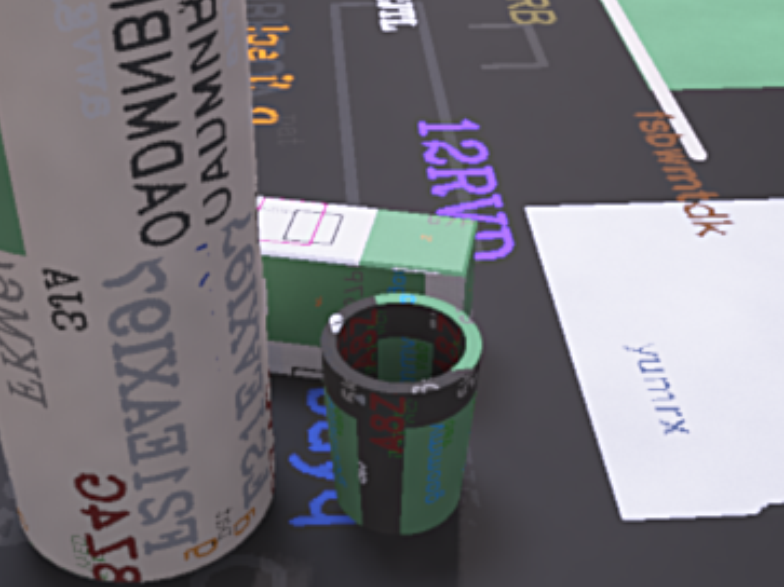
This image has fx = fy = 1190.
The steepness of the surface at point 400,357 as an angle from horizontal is 87 deg.
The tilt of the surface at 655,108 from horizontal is 0 deg.
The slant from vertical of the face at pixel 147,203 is 0 deg.
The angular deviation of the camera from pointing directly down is 54 deg.
